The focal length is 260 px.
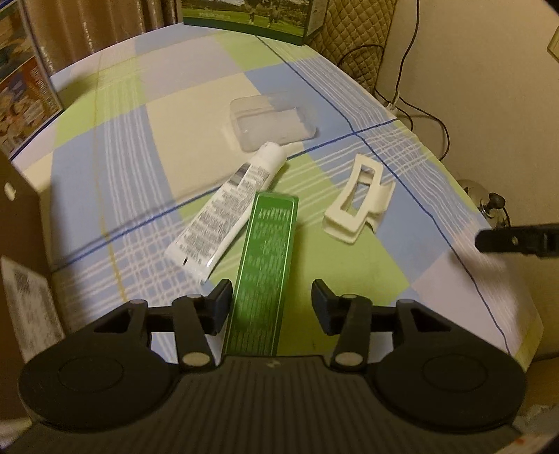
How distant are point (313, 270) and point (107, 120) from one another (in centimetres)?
31.0

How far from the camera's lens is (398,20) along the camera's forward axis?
0.570 metres

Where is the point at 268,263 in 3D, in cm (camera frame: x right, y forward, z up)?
(-0.3, 14.7, -2.4)

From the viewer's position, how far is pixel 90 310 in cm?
17.4

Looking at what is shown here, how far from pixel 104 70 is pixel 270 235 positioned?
0.442 m

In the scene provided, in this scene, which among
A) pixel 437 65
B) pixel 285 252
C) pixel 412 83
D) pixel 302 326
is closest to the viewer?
pixel 285 252

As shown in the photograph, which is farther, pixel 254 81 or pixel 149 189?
pixel 254 81

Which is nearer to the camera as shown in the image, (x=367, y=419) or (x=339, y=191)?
(x=367, y=419)

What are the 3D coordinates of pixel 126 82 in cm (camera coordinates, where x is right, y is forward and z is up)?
(-22.5, 31.1, 21.3)

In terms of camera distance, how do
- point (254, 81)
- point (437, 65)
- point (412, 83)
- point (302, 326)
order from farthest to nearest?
point (412, 83) → point (437, 65) → point (254, 81) → point (302, 326)

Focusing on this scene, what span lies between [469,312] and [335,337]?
151 mm

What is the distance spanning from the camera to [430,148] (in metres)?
0.726

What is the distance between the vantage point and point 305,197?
0.797 feet

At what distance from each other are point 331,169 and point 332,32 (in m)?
0.560

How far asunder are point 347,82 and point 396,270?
0.939ft

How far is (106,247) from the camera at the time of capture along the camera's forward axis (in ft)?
0.660

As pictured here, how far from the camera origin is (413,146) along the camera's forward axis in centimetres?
29.1

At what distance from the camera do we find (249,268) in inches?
5.76

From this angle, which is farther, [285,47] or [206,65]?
[285,47]

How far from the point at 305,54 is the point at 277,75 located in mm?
95

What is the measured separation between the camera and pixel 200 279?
0.653 feet

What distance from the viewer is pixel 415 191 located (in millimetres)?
260

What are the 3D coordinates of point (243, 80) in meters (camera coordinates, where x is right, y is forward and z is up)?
(-0.041, 0.322, 0.195)
